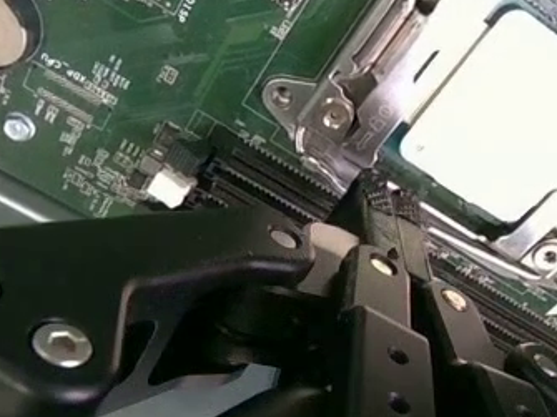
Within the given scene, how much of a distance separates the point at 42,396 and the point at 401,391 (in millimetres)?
43

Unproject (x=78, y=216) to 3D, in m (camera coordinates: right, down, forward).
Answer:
(-0.056, 0.003, 0.192)

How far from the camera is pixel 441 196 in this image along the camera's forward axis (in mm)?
168

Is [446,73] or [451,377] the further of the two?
[446,73]

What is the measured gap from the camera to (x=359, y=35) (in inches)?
5.86

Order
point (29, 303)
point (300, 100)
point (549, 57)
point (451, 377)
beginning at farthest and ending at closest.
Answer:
1. point (300, 100)
2. point (549, 57)
3. point (451, 377)
4. point (29, 303)

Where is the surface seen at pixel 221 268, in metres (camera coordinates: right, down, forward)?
(-0.008, 0.009, 0.097)

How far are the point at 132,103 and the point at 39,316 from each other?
0.105 metres

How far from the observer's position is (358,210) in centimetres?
14.2

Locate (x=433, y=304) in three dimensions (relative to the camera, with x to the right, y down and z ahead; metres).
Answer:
(0.028, 0.018, 0.118)

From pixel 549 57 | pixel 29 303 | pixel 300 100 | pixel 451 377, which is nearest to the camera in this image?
pixel 29 303

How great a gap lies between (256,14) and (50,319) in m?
0.101

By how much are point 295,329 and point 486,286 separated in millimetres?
95

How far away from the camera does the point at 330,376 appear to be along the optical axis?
89 mm

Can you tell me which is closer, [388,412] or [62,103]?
[388,412]

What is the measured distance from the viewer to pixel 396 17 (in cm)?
14.4

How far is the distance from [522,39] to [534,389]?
0.257ft

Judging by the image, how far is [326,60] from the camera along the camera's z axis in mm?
157

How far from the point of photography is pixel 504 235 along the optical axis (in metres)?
0.169

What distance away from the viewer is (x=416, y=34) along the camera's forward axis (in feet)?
0.475

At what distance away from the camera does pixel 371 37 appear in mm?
147

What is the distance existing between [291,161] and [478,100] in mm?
50

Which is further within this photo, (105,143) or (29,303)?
(105,143)
